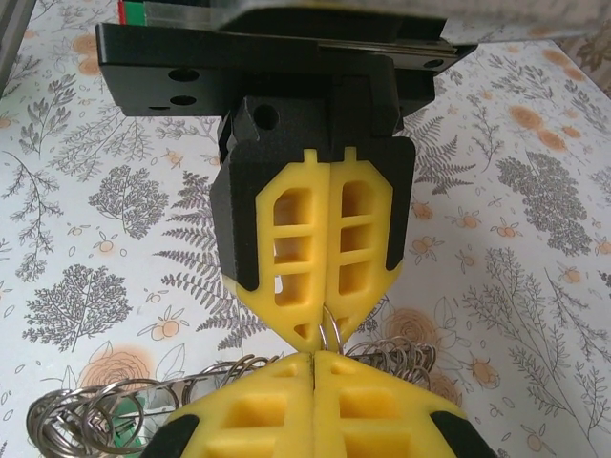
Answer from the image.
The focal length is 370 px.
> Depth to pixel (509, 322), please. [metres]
It's 0.28 m away.
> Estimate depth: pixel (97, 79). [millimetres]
Somewhere near 369 mm.
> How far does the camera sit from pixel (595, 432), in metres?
Depth: 0.25 m.
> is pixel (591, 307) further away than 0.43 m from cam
No.
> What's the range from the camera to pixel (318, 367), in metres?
0.08 m or so.
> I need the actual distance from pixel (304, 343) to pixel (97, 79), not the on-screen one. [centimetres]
Roughly 38 cm.
